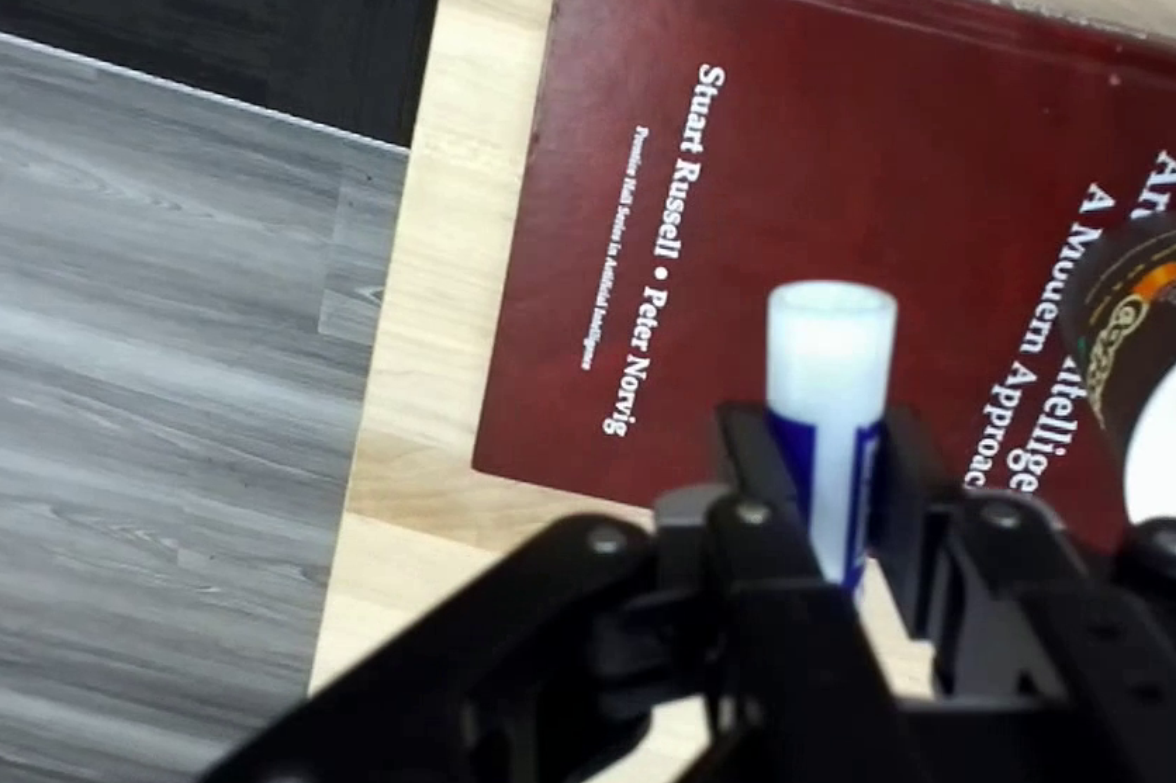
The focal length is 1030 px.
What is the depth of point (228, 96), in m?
1.23
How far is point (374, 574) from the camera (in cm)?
44.6
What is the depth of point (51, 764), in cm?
171.3
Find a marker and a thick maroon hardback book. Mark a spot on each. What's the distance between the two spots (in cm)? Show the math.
Marker: at (830, 318), depth ≈ 15.5 cm
Thick maroon hardback book: at (817, 117), depth ≈ 32.2 cm
Difference across the image ≈ 7.6 cm
Depth difference = 32.2 − 15.5 = 16.7 cm
Total distance = √(difference across the image² + depth difference²) = √(7.6² + 16.7²) = 18.3 cm
